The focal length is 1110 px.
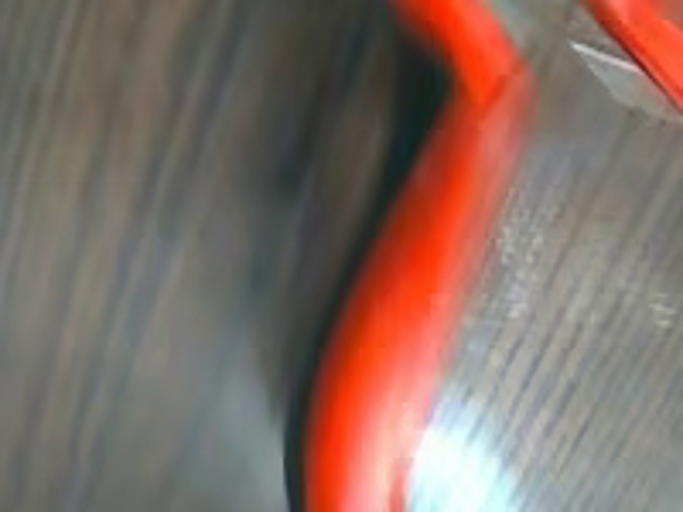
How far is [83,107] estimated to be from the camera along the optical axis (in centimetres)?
11.3

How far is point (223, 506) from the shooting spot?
13.8 cm

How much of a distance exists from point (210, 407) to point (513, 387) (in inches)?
1.40

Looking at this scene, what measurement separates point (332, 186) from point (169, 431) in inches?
1.46

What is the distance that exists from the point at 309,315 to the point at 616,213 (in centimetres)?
3.6

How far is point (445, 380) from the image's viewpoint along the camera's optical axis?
13.0cm

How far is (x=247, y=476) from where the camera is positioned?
13.5cm

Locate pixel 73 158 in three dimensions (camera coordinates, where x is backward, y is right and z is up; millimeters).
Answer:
(-115, -28, 10)

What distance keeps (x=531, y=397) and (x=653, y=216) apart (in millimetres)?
26

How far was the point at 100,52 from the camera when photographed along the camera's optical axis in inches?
4.33

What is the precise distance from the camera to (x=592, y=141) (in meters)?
0.12

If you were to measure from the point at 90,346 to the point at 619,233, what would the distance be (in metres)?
0.06

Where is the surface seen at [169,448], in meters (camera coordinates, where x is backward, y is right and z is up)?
(-0.133, -0.020, -0.023)

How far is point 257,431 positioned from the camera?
132mm

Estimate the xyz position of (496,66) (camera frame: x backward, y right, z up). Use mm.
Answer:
(-108, 15, 19)

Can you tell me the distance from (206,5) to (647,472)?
0.08m

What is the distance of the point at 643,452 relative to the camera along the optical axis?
0.14 meters

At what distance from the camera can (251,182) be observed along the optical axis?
11.7 cm
